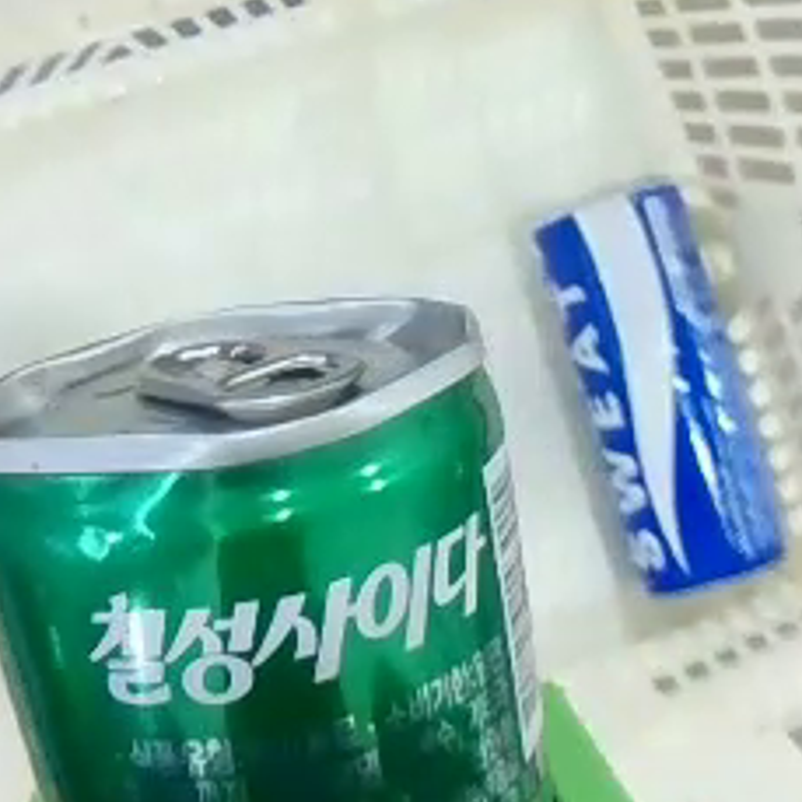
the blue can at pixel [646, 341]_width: 5.0 centimeters
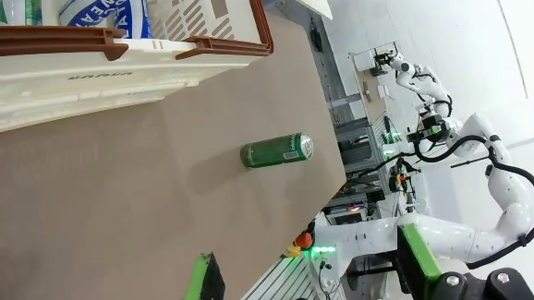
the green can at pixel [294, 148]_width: 4.8 centimeters
